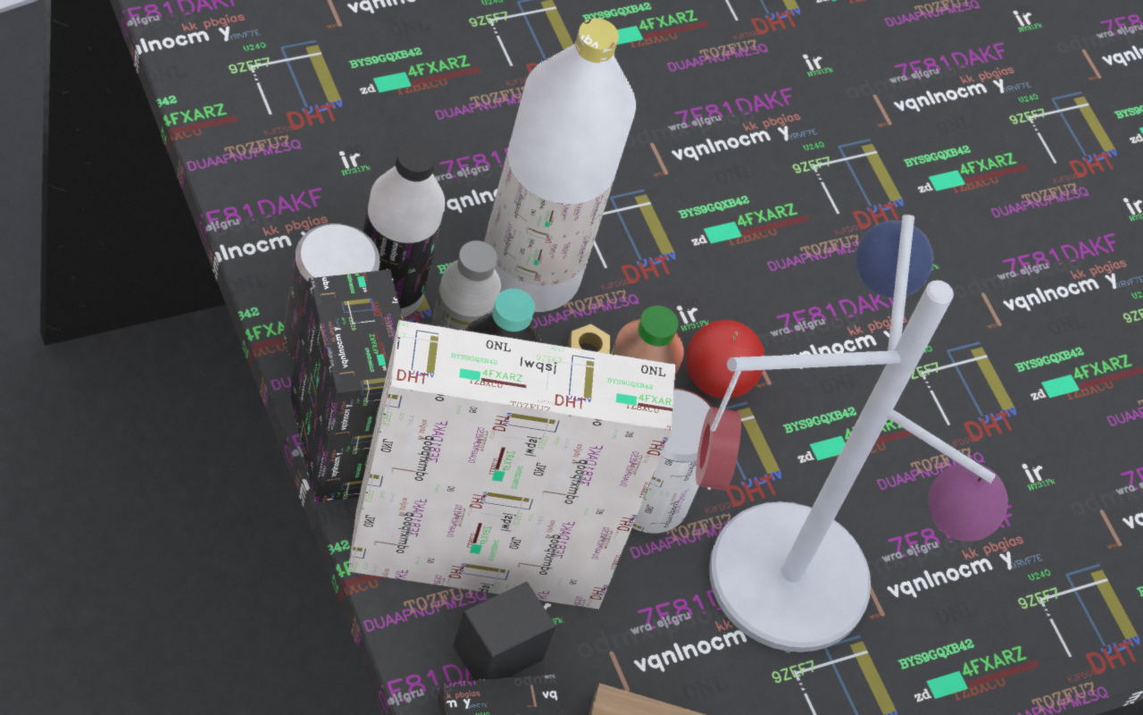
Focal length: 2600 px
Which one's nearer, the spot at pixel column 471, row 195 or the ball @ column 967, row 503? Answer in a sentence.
The ball @ column 967, row 503 is nearer the lens.
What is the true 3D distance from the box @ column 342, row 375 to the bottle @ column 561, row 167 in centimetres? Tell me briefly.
Just about 25 cm.
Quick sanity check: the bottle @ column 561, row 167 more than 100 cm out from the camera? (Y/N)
Y.
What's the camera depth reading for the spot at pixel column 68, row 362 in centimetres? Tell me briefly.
Somewhere near 301 cm.
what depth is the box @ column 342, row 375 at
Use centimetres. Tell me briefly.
Depth: 191 cm.
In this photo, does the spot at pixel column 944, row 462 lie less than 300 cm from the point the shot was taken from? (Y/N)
Y.
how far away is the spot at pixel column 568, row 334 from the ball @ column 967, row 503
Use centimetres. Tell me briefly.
45 cm or so.
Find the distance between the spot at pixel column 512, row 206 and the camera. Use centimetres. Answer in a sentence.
The depth is 208 cm.
